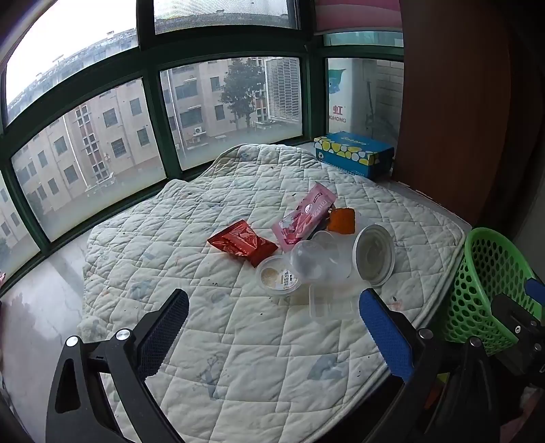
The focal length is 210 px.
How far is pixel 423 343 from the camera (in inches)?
2.23

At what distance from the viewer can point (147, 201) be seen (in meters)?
0.569

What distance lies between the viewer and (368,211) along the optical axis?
1.429ft

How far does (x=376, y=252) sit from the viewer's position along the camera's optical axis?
1.027 ft

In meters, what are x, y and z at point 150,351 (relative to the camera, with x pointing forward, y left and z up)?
(0.064, 0.049, -0.048)

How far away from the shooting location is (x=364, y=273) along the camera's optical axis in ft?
0.958

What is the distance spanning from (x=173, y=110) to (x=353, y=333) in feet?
2.445

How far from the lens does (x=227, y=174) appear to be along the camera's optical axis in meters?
0.646

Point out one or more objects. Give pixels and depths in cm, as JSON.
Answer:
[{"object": "white quilted counter cover", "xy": [238, 341], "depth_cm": 25.3}, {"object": "red foil wrapper", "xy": [242, 242], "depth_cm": 36.2}]

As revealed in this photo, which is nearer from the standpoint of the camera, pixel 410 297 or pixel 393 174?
pixel 410 297

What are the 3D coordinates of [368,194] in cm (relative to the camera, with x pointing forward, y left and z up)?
(48.9, -24.4, 9.5)

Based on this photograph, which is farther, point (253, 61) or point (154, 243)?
point (253, 61)

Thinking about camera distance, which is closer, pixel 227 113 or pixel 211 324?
pixel 211 324

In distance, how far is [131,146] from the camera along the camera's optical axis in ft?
1.733

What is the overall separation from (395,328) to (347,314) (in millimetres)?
218

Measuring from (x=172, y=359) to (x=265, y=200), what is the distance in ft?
1.294

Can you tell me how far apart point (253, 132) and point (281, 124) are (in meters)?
0.134

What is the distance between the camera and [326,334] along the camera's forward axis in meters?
0.247
